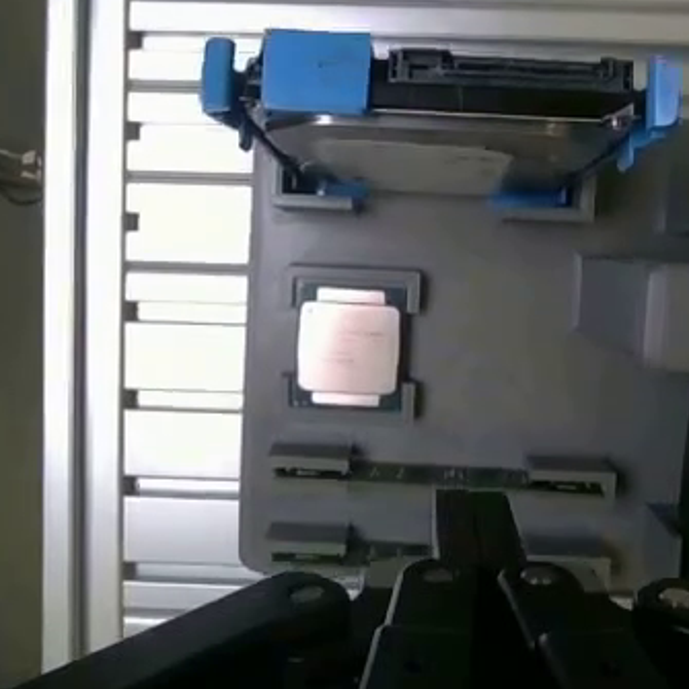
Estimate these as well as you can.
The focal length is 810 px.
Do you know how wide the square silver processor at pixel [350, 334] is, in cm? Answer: For the square silver processor at pixel [350, 334], the width is 4.2 centimetres.
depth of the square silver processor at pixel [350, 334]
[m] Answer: The camera sees the square silver processor at pixel [350, 334] at a depth of 0.338 metres.
